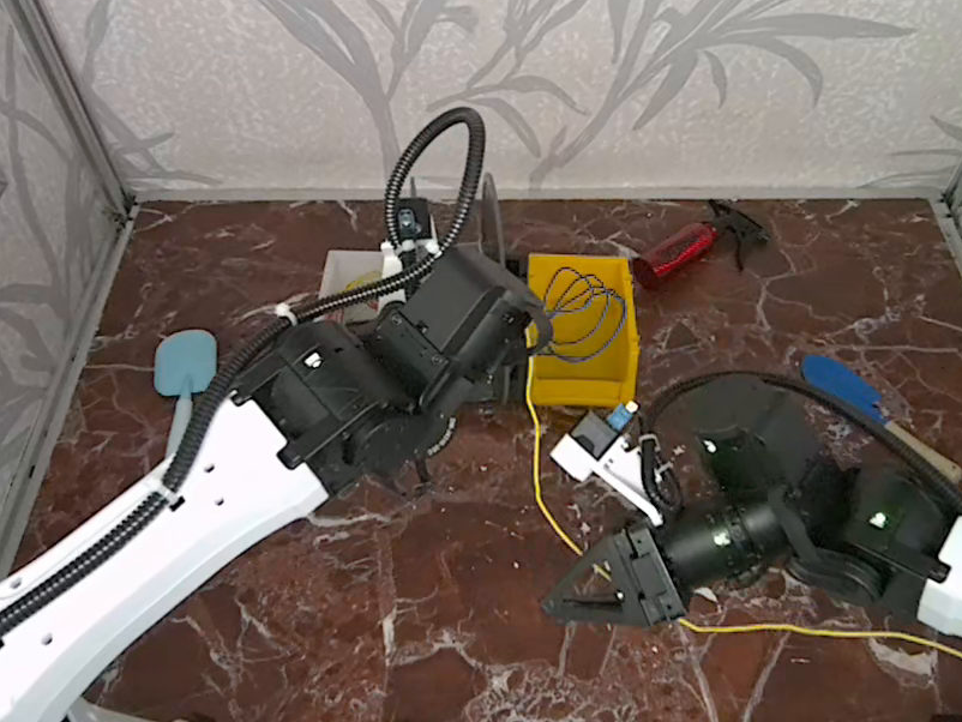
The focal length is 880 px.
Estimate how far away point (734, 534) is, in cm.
59.0
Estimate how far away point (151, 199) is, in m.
1.263
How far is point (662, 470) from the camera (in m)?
0.632
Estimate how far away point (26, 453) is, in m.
1.039
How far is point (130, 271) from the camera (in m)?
1.158
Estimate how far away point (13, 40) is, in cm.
102.8
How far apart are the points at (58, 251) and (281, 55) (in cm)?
38.3
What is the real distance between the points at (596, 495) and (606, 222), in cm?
41.1
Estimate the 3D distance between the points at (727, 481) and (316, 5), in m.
0.756
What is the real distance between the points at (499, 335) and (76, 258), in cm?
88.0
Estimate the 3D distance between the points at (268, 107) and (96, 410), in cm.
43.6
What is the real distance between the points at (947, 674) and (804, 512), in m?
0.434
